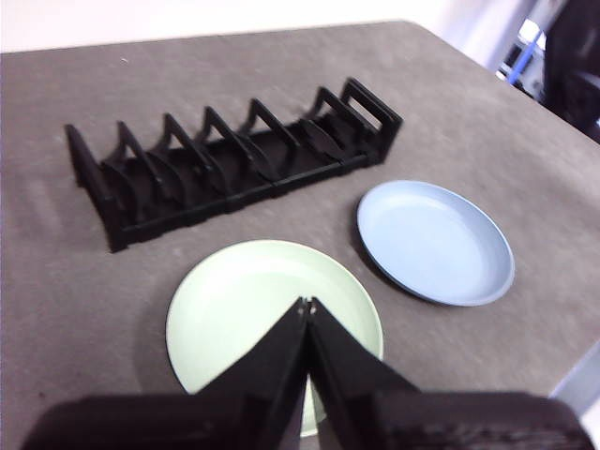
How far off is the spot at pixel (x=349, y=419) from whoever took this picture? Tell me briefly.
From the viewpoint of this photo, the spot at pixel (x=349, y=419) is 7 cm away.

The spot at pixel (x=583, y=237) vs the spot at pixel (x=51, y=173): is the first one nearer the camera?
no

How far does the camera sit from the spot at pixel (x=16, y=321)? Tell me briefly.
The spot at pixel (x=16, y=321) has a depth from the camera of 37 cm.

